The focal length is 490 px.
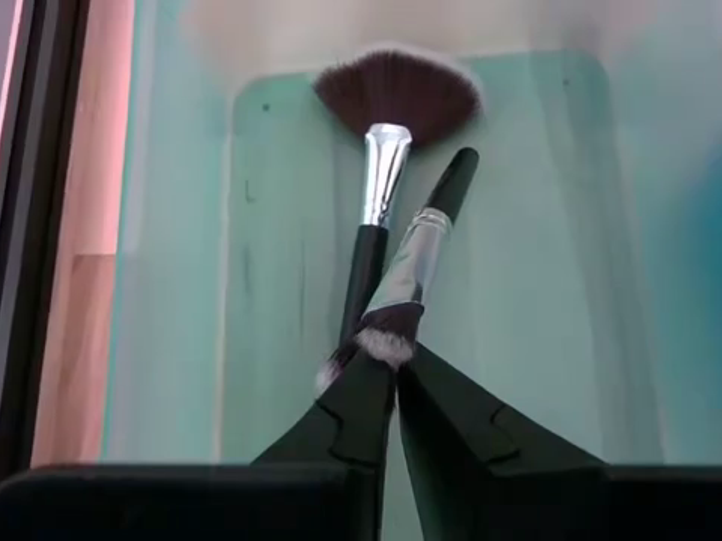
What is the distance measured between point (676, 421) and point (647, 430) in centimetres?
1.1

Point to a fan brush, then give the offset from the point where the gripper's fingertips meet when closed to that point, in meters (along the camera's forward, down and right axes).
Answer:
(381,143), offset (0.093, -0.073, 0.001)

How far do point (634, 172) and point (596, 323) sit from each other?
0.066m

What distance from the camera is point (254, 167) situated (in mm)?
219

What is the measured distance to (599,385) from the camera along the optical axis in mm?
185

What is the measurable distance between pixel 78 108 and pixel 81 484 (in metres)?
0.252

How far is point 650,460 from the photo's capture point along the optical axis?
177mm

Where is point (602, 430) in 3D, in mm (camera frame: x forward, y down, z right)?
(181, 59, 89)

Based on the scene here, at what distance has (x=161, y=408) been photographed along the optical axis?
198 millimetres

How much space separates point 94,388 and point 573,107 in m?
0.236

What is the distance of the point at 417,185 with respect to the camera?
0.209m

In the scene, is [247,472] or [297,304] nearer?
[247,472]

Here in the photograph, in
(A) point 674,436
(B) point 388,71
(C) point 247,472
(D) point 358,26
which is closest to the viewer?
(C) point 247,472

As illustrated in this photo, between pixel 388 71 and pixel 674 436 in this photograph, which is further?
pixel 388 71

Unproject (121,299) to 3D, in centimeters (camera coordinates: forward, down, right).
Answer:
(20.9, 1.3, -10.5)

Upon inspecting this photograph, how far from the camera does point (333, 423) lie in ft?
0.221

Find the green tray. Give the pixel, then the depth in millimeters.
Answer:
(170, 301), 208 millimeters

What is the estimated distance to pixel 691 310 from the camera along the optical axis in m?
0.187

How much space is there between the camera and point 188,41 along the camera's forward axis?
23.6 cm
